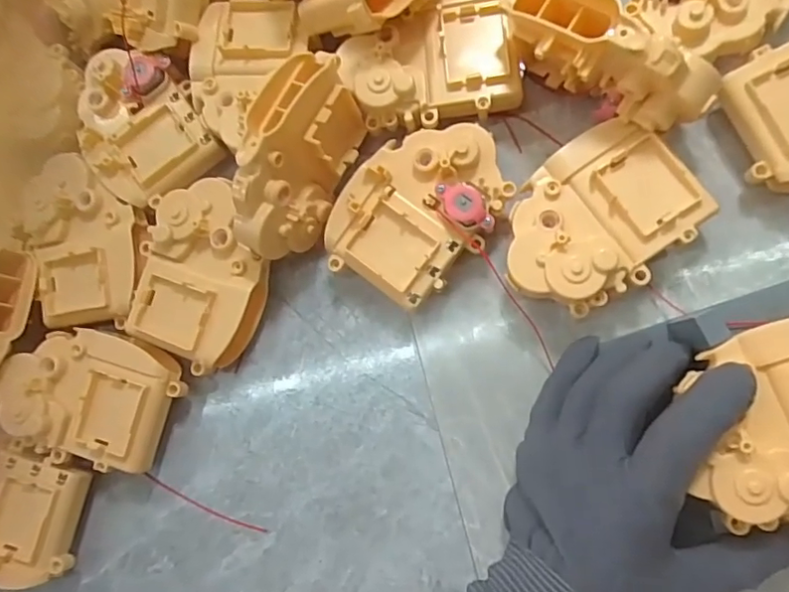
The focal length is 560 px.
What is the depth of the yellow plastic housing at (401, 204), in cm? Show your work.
Edge pixels: (482, 126), (364, 279)
True size ≈ 10.2 cm
Size in the image = sqrt((482 - 364)^2 + (279 - 126)^2) = 193 px
Distance = focal length * true size / size in the image = 560 * 10.2 / 193 = 29.6 cm
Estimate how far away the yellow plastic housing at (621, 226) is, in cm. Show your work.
Edge pixels: (518, 289), (669, 148)
True size ≈ 10.3 cm
Size in the image = sqrt((669 - 518)^2 + (289 - 148)^2) = 207 px
Distance = focal length * true size / size in the image = 560 * 10.3 / 207 = 27.9 cm
